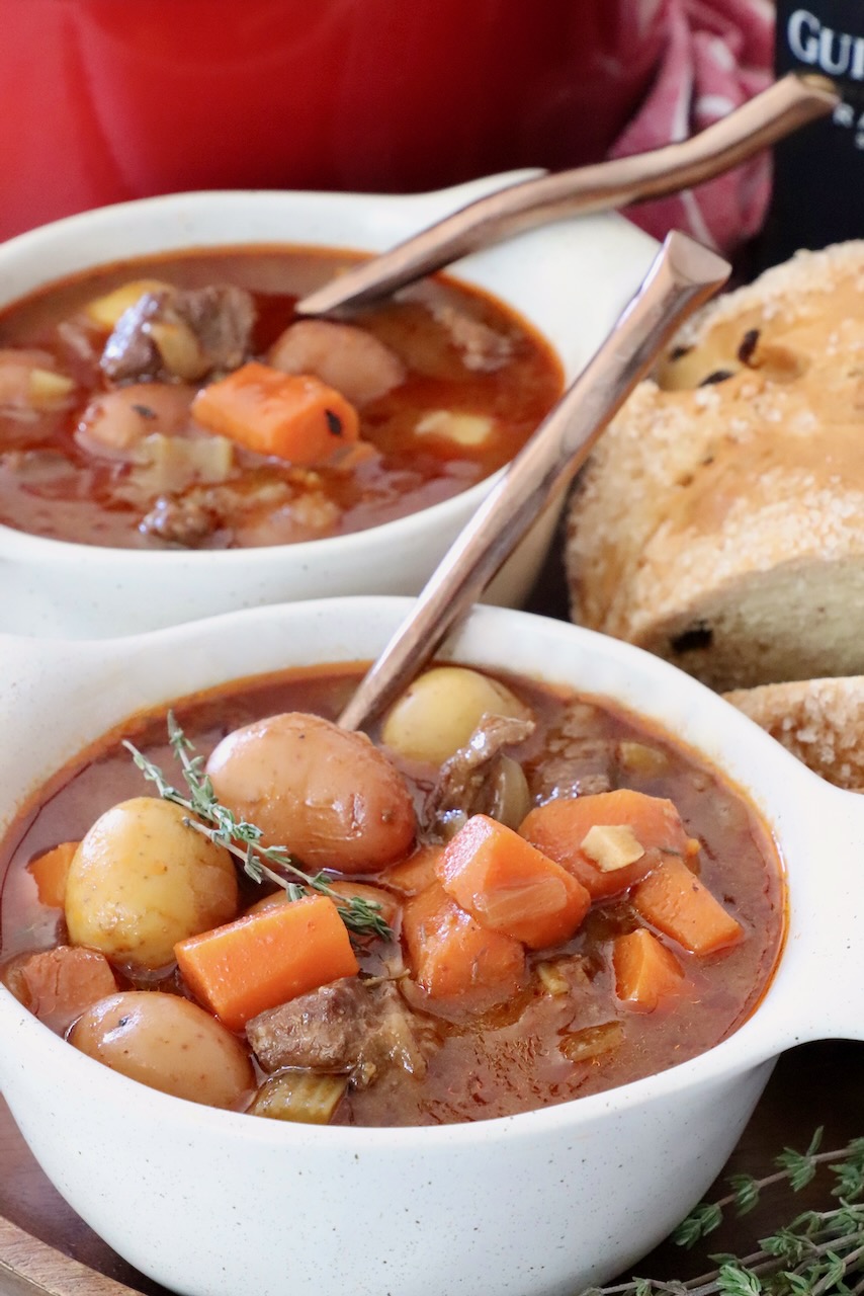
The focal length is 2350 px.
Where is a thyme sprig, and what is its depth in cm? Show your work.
Location: (248, 836)
Edges: (123, 740), (391, 938)
Size in the image = √((391 − 123)² + (938 − 740)²) = 333 px
Real size ≈ 5.6 cm
Distance from the camera = focal length × real size / size in the image = 2350 × 5.6 / 333 = 39.5 cm
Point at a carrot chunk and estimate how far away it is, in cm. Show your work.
Location: (267, 958)
Edges: (187, 984), (347, 932)
Size in the image = √((347 − 187)² + (984 − 932)²) = 168 px
Real size ≈ 2.7 cm
Distance from the camera = focal length × real size / size in the image = 2350 × 2.7 / 168 = 37.8 cm
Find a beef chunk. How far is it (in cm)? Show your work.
Location: (341, 1031)
Edges: (246, 1033), (420, 1029)
Size in the image = √((420 − 246)² + (1033 − 1029)²) = 174 px
Real size ≈ 2.7 cm
Distance from the camera = focal length × real size / size in the image = 2350 × 2.7 / 174 = 36.5 cm
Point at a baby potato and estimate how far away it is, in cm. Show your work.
Location: (317, 792)
Edges: (218, 745), (412, 841)
Size in the image = √((412 − 218)² + (841 − 745)²) = 216 px
Real size ≈ 3.8 cm
Distance from the camera = focal length × real size / size in the image = 2350 × 3.8 / 216 = 41.3 cm
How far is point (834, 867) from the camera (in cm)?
38.9
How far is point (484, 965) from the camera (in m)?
0.381
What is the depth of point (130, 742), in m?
0.428
